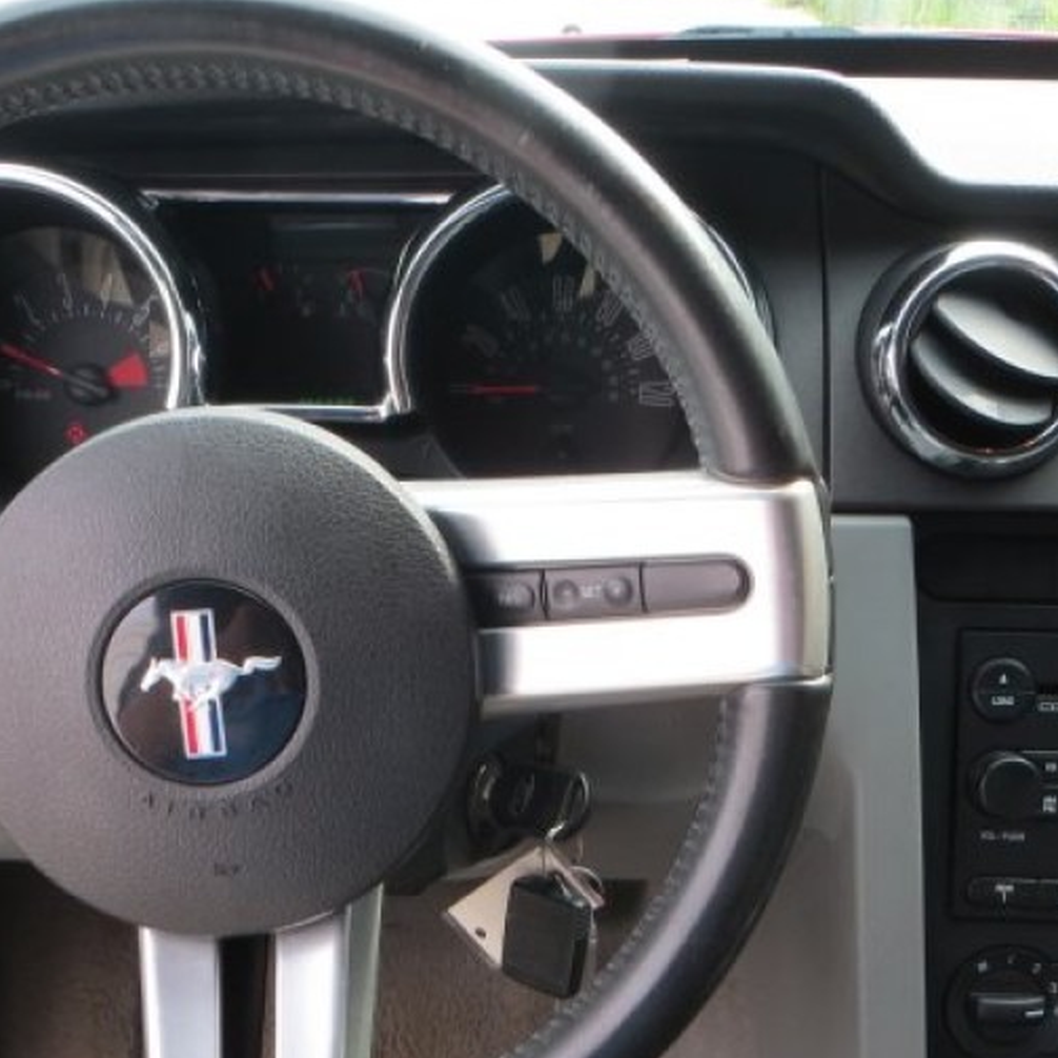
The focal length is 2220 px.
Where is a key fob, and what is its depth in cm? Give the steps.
Position in the image: (547, 937)
Edge pixels: (539, 873), (556, 995)
Apparent size = sqrt((556 - 539)^2 + (995 - 873)^2) = 123 px
True size: about 4.5 cm
Distance from the camera = focal length * true size / apparent size = 2220 * 4.5 / 123 = 81.2 cm
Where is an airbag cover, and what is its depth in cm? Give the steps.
Position in the image: (213, 672)
Edge pixels: (64, 459), (364, 886)
Apparent size = sqrt((364 - 64)^2 + (886 - 459)^2) = 522 px
True size: about 15.9 cm
Distance from the camera = focal length * true size / apparent size = 2220 * 15.9 / 522 = 67.6 cm
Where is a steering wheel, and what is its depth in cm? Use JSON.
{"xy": [240, 571], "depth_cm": 67.1}
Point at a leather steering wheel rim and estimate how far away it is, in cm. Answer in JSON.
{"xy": [171, 70], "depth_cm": 64.3}
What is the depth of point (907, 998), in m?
0.927
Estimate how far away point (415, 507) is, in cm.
67.6
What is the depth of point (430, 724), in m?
0.674
